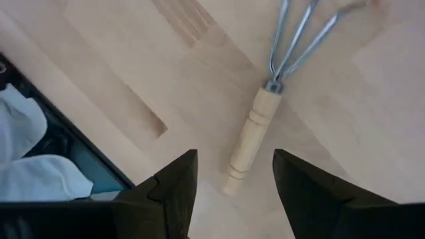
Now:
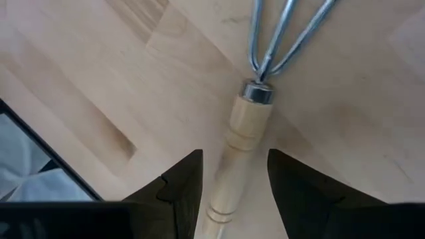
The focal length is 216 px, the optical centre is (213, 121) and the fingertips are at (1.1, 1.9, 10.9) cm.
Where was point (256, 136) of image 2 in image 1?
[269, 116]
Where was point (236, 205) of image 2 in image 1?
[250, 166]
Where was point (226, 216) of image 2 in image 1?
[242, 173]
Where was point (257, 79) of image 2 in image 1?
[273, 78]
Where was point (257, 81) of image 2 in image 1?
[274, 80]
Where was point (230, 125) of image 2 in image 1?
[255, 108]
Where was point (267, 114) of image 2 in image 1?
[278, 102]
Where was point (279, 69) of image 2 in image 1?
[289, 73]
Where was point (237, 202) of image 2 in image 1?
[251, 163]
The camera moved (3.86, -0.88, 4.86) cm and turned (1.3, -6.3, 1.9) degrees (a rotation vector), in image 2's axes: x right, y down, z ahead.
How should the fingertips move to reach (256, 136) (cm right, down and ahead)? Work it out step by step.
In image 1: (269, 116)
Lens distortion: small
Corrected for the turn = (269, 116) rotated by (-1.3, 6.3, -1.9) degrees = (295, 118)
Shift in x = 295 - 256 = 39 px
Pixels from centre = 295 - 213 = 82 px
Depth = (focal length * move right - pixels from centre * move ahead) / shift = (216 * 3.86 - 82 * 4.86) / 39 = (833.76 - 398.52) / 39 = 435.24 / 39 = 11.2 cm
Right of the camera = (x - centre x) * depth / focal length = (256 - 213) * 11.2 / 216 = 2.2 cm
Down from the camera = (y - centre y) * depth / focal length = (136 - 121) * 11.2 / 216 = 0.8 cm
From the fingertips = (right, down, depth) - fingertips = (2.2, 0.8, 11.2) - (1.1, 1.9, 10.9) = (1.1, -1.1, 0.3) cm
Between the fingers? maybe
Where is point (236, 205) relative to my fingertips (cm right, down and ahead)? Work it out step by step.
In image 1: (250, 166)
Lens distortion: small
Corrected for the turn = (250, 166) rotated by (-1.3, 6.3, -1.9) degrees = (277, 171)
Shift in x = 277 - 236 = 41 px
Pixels from centre = 277 - 213 = 64 px
Depth = (focal length * move right - pixels from centre * move ahead) / shift = (216 * 3.86 - 64 * 4.86) / 41 = (833.76 - 311.04) / 41 = 522.72 / 41 = 12.7 cm
Right of the camera = (x - centre x) * depth / focal length = (236 - 213) * 12.7 / 216 = 1.4 cm
Down from the camera = (y - centre y) * depth / focal length = (205 - 121) * 12.7 / 216 = 4.9 cm
From the fingertips = (right, down, depth) - fingertips = (1.4, 4.9, 12.7) - (1.1, 1.9, 10.9) = (0.3, 3.0, 1.8) cm
Between the fingers? no
